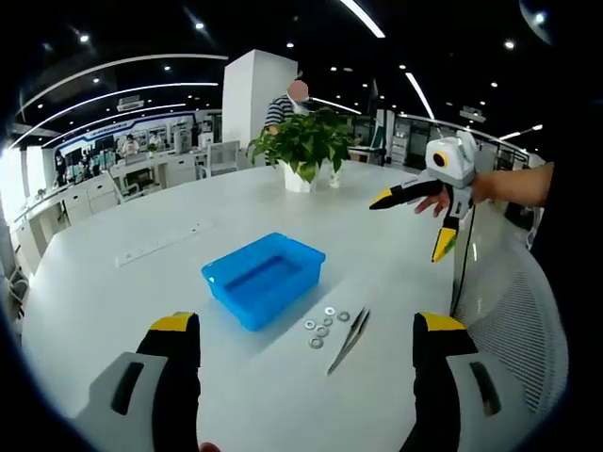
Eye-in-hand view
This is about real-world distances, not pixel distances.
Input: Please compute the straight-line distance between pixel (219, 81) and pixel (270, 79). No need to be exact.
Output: 2.22 m
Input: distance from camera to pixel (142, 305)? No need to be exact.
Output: 0.23 m
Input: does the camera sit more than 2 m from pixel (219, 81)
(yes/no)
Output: yes
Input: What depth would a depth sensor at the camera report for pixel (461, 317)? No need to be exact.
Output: 0.26 m
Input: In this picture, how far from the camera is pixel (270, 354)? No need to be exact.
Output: 0.21 m
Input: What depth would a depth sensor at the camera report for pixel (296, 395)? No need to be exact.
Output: 0.16 m
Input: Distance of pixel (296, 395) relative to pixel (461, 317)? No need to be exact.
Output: 0.32 m
